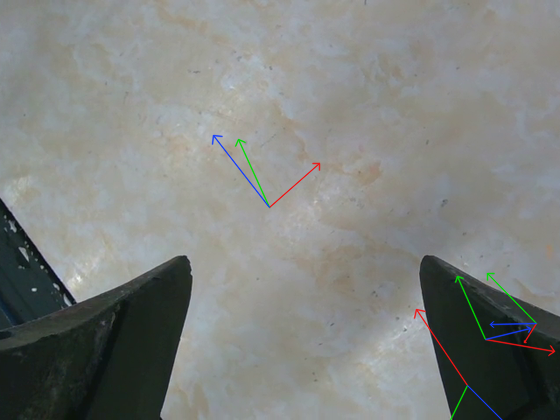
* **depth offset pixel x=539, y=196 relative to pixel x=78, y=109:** -123 mm
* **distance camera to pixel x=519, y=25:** 237 mm
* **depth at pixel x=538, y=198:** 236 mm
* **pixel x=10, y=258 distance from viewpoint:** 390 mm
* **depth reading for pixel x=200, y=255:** 323 mm
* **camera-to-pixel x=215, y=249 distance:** 318 mm
